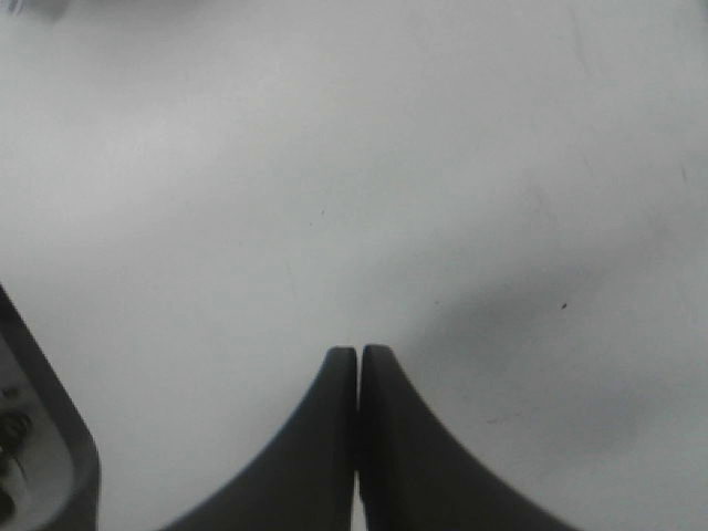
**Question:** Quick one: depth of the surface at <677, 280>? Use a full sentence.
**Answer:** The range from the camera to the surface at <677, 280> is 23.2 centimeters.

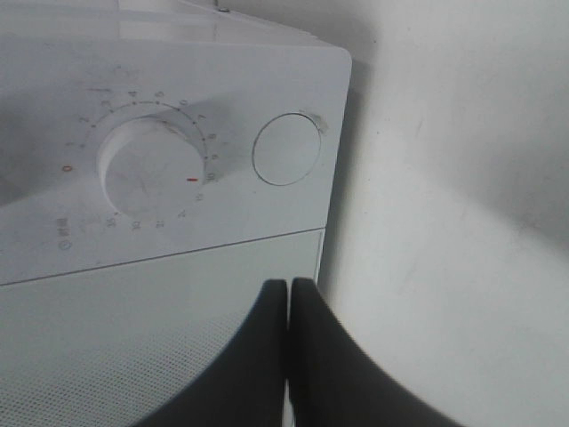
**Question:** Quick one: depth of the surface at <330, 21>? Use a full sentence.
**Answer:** The range from the camera to the surface at <330, 21> is 23.6 centimeters.

